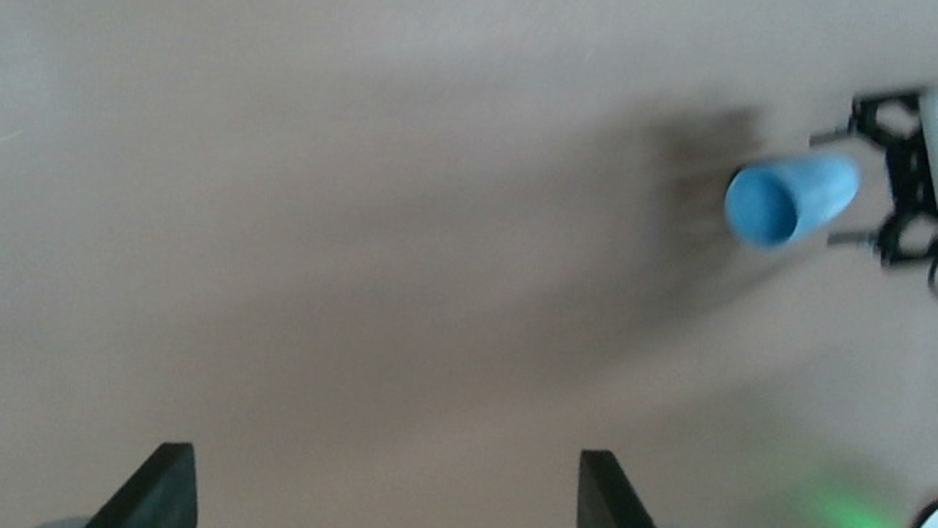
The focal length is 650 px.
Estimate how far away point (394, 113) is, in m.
0.503
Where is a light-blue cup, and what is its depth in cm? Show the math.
Position in the image: (780, 199)
Edges: (725, 212), (856, 190)
Size in the image = √((856 − 725)² + (212 − 190)²) = 133 px
Actual size ≈ 11.6 cm
Distance from the camera = focal length × actual size / size in the image = 650 × 11.6 / 133 = 56.7 cm
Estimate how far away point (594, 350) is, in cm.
62.1
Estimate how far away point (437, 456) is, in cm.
58.3
